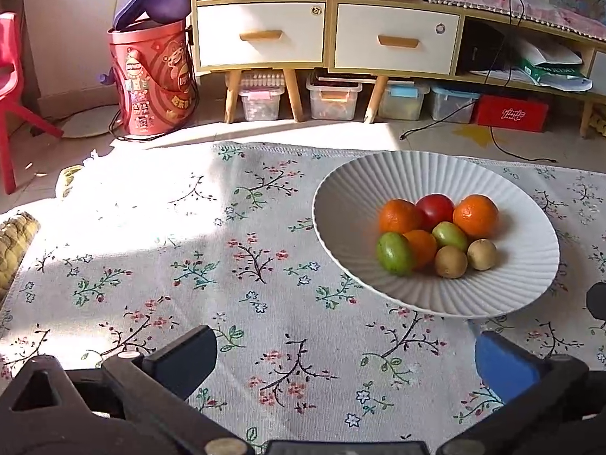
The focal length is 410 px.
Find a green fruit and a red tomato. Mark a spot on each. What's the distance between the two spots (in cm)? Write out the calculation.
Green fruit: at (393, 247), depth ≈ 29.4 cm
Red tomato: at (435, 208), depth ≈ 35.0 cm
Offset across the image ≈ 5.5 cm
Depth offset = 35.0 - 29.4 = 5.6 cm
Total distance = √(offset across the image² + depth offset²) = √(5.5² + 5.6²) = 7.8 cm
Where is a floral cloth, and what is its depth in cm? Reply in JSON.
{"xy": [164, 242], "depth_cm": 33.3}
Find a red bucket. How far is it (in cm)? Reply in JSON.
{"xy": [148, 54], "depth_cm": 99.7}
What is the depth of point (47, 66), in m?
1.171
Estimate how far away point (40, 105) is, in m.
1.244
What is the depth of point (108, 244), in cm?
31.9
